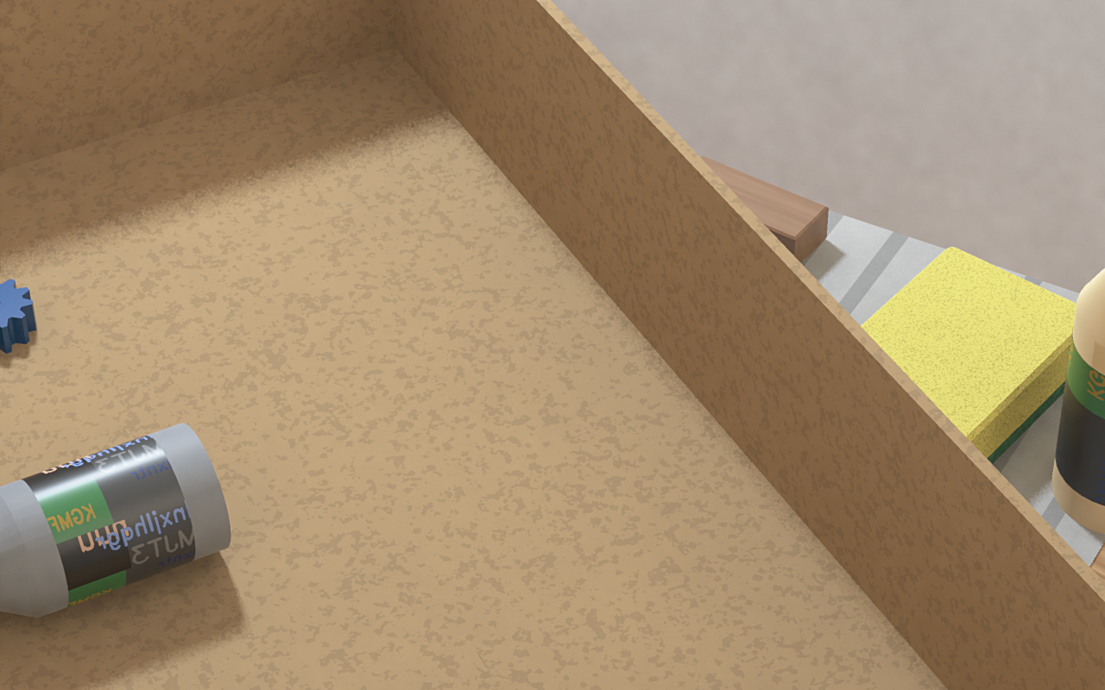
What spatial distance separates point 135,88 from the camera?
137.5 cm

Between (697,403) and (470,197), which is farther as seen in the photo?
(470,197)

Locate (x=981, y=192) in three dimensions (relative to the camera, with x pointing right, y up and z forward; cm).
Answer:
(24.7, 8.8, 170.7)

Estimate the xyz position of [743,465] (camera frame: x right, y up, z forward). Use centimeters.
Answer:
(7.8, -4.9, 121.2)

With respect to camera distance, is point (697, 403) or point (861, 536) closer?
point (861, 536)

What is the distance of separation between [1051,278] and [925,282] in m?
0.47

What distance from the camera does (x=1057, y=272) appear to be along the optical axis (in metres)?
1.70

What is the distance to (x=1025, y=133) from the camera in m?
1.66

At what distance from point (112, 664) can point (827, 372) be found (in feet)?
0.96

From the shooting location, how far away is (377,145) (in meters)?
1.38

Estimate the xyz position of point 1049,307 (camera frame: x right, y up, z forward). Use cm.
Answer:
(20.8, 1.6, 124.2)

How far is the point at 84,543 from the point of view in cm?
112.3

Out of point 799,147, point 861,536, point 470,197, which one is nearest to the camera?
point 861,536

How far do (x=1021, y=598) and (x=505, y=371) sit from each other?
0.29 m

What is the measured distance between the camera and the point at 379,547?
1178 millimetres

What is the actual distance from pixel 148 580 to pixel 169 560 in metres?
0.02

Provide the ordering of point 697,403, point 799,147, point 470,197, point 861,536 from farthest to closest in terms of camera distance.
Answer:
point 799,147
point 470,197
point 697,403
point 861,536

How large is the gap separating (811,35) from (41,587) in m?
0.76

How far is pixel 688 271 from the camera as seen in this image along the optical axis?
1209mm

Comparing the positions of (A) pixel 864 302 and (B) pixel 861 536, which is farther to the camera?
(A) pixel 864 302

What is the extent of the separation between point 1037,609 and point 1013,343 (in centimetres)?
21.3

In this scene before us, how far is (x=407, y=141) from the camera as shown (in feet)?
4.53

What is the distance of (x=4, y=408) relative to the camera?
4.074 ft
